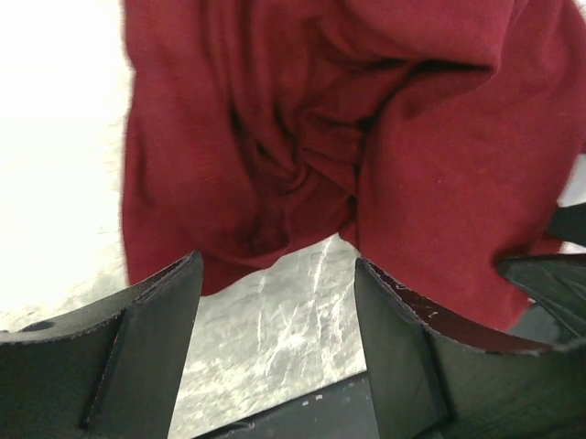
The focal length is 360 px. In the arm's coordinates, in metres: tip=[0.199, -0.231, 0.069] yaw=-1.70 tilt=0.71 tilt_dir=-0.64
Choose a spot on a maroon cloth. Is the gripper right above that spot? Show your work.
Maroon cloth: pixel (414, 128)
Where the gripper would land: (250, 235)
Error right in the picture ≈ 0.078 m
Error up in the picture ≈ 0.053 m
Picture right, in the arm's axes = (cos(yaw), sin(yaw)) = (cos(-1.70), sin(-1.70)) = (-0.129, -0.992)
Picture up, in the arm's axes = (-sin(yaw), cos(yaw)) = (0.992, -0.129)
Move = error right * picture right + error up * picture up = 0.078 * (-0.129, -0.992) + 0.053 * (0.992, -0.129) = (0.043, -0.084) m
Goal = tip + move = (0.199, -0.231) + (0.043, -0.084) = (0.242, -0.315) m
Distance to move = sqrt(0.043^2 + (-0.084)^2) = 0.094 m
Lined up (within 0.02 m)? 0.094 >= 0.02, so no
